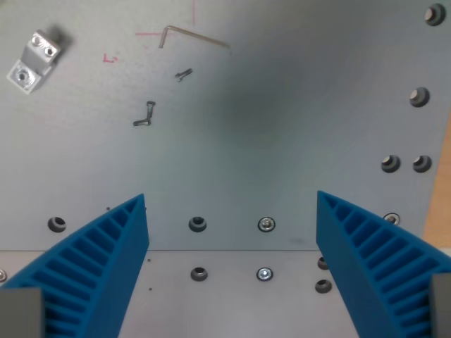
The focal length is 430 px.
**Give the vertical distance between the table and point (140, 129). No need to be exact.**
Approx. 0 mm

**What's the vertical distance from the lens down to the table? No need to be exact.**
Approx. 384 mm

